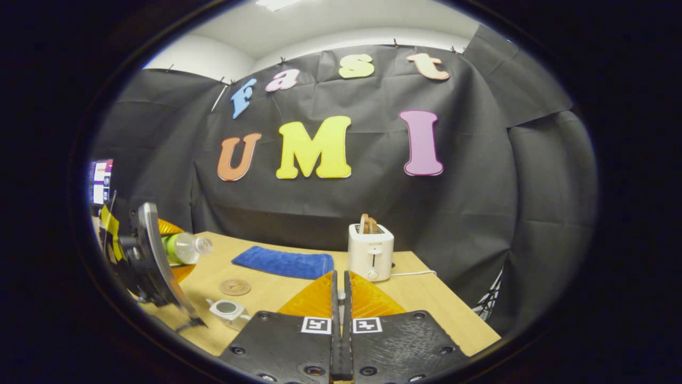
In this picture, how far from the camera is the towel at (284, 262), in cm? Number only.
54.3
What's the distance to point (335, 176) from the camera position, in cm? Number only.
68.3
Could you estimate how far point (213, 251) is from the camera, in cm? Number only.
55.2
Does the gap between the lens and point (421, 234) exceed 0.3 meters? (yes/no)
yes
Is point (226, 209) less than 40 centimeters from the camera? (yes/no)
no
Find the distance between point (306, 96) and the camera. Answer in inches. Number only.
28.8
